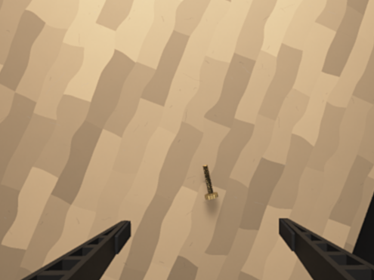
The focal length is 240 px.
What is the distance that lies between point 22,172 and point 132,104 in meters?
0.13

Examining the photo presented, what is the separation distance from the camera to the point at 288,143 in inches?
10.26

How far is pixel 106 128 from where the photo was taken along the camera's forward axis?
0.26 meters

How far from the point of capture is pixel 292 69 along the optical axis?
261mm

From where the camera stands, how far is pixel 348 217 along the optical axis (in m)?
0.26

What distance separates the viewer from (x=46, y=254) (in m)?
0.26

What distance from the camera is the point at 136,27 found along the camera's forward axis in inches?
10.40

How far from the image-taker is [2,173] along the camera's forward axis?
0.27m

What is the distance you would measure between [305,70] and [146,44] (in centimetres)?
18.3

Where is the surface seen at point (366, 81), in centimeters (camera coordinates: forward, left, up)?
(26.0, -21.2, 7.0)

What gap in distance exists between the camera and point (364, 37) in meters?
0.26

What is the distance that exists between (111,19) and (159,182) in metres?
0.19

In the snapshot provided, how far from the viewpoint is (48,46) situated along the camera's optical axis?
0.27 meters

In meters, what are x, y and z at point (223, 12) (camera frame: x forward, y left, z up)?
(0.263, -0.042, 0.145)

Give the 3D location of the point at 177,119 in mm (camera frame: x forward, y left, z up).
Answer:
(263, 9, 23)

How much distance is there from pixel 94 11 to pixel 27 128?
0.14 m

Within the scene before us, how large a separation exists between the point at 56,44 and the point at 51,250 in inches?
8.64
